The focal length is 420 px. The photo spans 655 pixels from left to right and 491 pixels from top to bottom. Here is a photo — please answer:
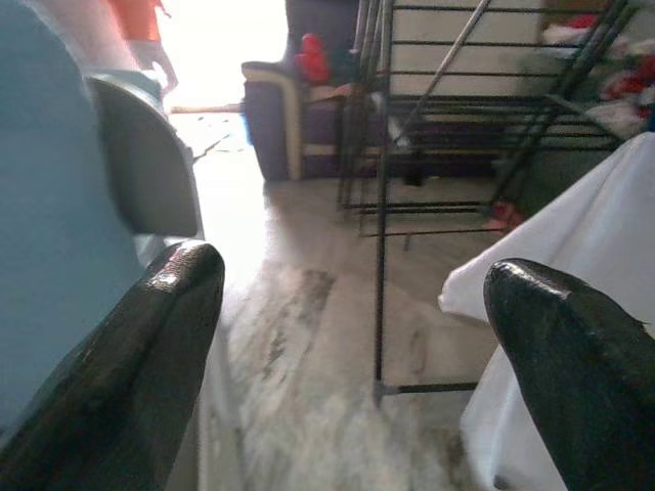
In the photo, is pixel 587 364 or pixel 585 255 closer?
pixel 587 364

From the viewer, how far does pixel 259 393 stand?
0.903 meters

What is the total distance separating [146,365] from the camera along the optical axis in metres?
0.061

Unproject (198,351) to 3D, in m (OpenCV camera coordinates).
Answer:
(-0.027, 0.021, 0.083)

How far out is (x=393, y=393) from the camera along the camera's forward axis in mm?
868

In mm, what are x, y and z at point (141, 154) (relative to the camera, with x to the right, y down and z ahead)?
(-204, -98, 443)

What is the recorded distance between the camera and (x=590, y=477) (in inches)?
2.60

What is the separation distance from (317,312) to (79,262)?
75.1 cm

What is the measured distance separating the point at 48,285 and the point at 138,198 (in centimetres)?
12.3

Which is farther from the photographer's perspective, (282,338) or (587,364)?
(282,338)

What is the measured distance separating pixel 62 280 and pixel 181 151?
17.4cm

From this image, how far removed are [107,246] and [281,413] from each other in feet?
1.918

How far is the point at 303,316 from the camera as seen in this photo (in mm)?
1088

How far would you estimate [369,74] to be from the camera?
94.9cm

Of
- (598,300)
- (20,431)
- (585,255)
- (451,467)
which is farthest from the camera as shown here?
(451,467)

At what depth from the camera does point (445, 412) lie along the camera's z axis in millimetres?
872

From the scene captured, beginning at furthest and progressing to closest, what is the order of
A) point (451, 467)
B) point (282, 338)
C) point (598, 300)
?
point (282, 338)
point (451, 467)
point (598, 300)

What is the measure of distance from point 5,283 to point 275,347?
2.229 ft

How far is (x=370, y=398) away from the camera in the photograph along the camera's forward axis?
0.895m

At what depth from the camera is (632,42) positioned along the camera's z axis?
908 mm

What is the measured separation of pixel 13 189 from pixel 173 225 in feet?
0.480

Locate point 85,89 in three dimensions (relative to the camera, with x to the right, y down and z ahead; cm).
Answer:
(-24.7, -15.8, 41.3)

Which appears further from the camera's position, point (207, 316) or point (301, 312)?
point (301, 312)
